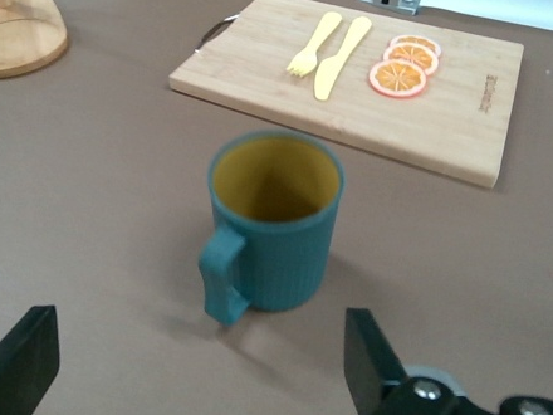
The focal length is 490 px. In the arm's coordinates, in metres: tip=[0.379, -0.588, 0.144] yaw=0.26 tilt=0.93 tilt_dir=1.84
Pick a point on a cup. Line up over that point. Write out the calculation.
Cup: pixel (275, 182)
Going straight down, the gripper lands: below the picture
Gap right in the picture ~ 0.039 m
Gap up in the picture ~ 0.155 m
Picture right, in the arm's axes = (cos(yaw), sin(yaw)) = (cos(0.26), sin(0.26)) = (0.966, 0.257)
Picture up, in the arm's axes = (-sin(yaw), cos(yaw)) = (-0.257, 0.966)
Move = gap right * picture right + gap up * picture up = 0.039 * (0.966, 0.257) + 0.155 * (-0.257, 0.966) = (-0.002, 0.160) m
Goal = tip + move = (0.379, -0.588) + (-0.002, 0.160) = (0.377, -0.428) m
Length of the move = sqrt((-0.002)**2 + 0.160**2) = 0.160 m
Lined up before moving (within 0.02 m)? 0.160 >= 0.02, so no
